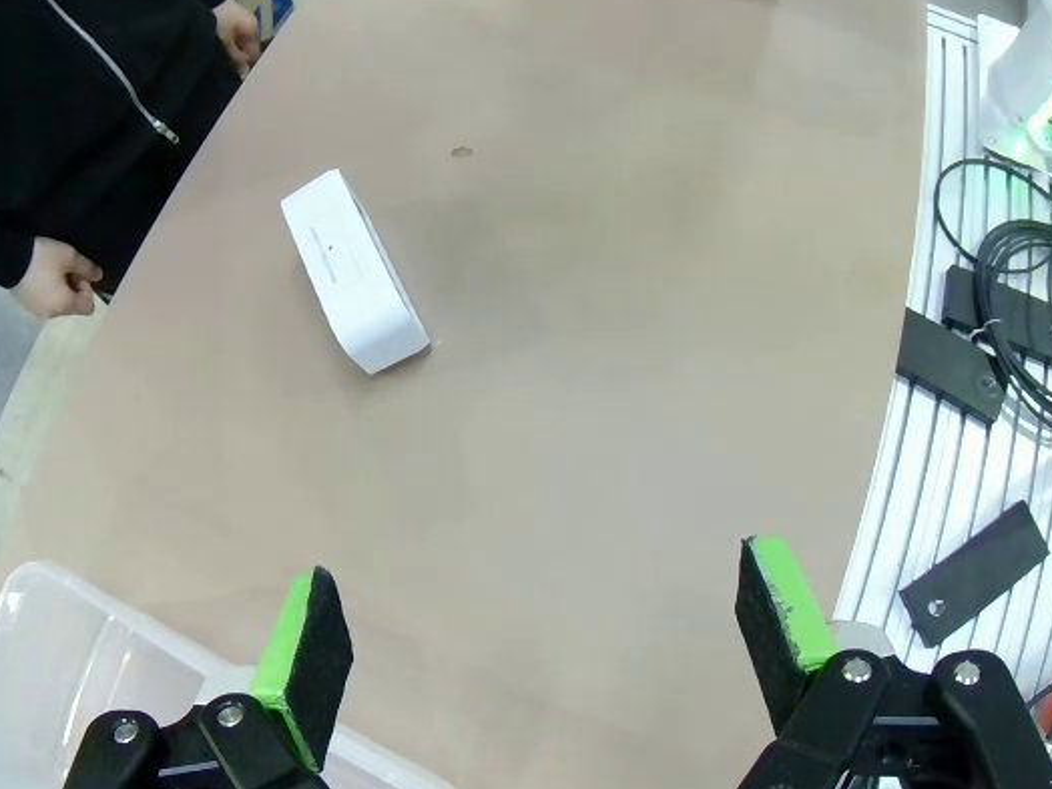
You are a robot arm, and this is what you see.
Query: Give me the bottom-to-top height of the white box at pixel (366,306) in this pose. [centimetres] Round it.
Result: approximately 7 cm
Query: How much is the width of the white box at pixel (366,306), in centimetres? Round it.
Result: approximately 5 cm
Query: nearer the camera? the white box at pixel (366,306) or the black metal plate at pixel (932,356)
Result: the white box
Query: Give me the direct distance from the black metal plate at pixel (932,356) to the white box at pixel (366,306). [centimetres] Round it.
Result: approximately 50 cm
